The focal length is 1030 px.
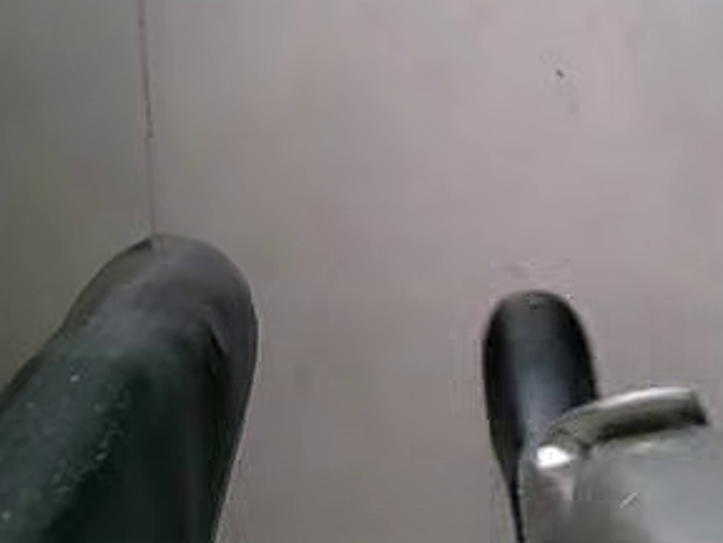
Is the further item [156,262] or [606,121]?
[606,121]

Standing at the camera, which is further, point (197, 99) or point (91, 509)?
point (197, 99)

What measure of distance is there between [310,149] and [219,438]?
0.599m

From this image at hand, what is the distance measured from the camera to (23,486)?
0.066 meters

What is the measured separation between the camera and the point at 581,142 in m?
0.649

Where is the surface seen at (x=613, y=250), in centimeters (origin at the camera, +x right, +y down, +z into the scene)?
(16.6, -1.4, 65.2)

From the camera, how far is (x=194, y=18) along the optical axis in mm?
688

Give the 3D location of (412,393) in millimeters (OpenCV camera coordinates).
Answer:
(36, 82, 688)

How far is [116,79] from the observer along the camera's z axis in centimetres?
70.3

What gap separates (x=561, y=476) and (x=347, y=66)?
427 mm

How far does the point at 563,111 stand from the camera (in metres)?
0.649

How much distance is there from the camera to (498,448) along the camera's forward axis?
640 millimetres

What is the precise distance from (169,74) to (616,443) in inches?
19.36

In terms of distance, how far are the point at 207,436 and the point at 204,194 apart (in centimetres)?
62.2

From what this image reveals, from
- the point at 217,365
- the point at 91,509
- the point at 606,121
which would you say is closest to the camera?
the point at 91,509

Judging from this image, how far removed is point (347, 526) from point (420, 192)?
234 millimetres

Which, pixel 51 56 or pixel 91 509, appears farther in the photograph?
pixel 51 56

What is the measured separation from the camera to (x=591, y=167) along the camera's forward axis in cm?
64.9

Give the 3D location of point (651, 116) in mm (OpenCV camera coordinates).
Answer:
(188, -100, 638)

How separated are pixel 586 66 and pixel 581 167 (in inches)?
2.56

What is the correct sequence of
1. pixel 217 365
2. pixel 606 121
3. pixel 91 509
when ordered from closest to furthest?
pixel 91 509 → pixel 217 365 → pixel 606 121

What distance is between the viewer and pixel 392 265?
0.681m

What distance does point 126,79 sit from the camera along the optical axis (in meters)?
0.702
